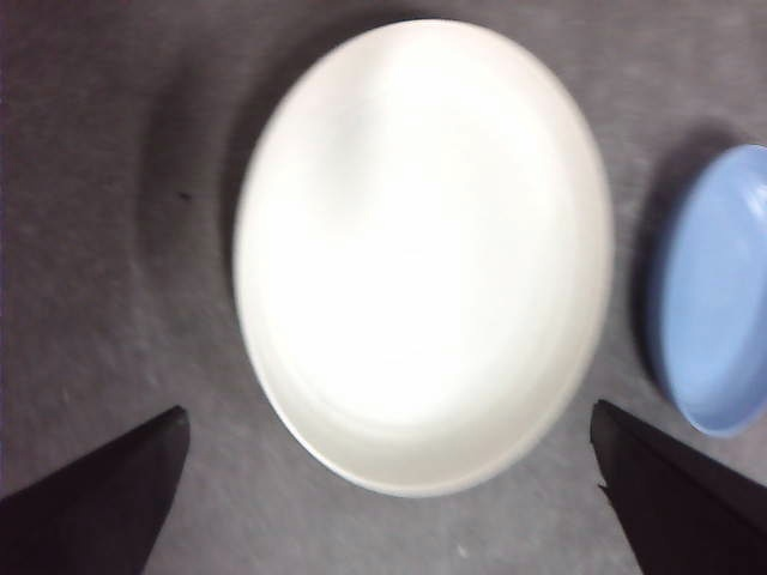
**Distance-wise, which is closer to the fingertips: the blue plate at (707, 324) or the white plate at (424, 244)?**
white plate

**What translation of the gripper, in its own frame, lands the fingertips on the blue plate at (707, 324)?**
8.9 inches to the right, 3.6 inches down, 10.1 inches forward

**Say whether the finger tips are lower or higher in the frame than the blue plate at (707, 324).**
lower

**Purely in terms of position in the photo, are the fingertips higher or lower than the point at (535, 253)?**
lower

